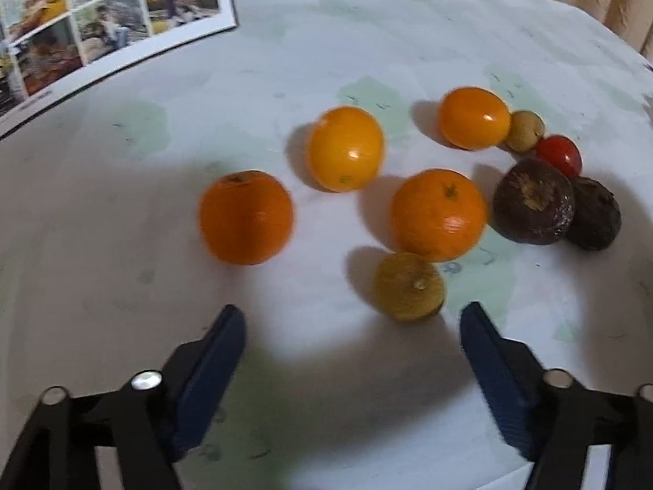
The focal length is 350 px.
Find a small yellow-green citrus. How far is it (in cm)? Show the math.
Position in the image: (409, 285)
Opposite edges: (375, 269), (440, 309)
Size in the image = sqrt((440 - 375)**2 + (309 - 269)**2) = 76 px
True size ~ 2.8 cm
Depth = focal length * true size / size in the image = 350 * 2.8 / 76 = 12.9 cm
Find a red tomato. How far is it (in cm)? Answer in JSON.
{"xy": [559, 155], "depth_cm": 17.0}
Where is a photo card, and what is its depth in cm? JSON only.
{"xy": [86, 19], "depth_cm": 20.4}
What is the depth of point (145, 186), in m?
0.17
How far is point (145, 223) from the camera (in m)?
0.15
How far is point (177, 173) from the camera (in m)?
0.17
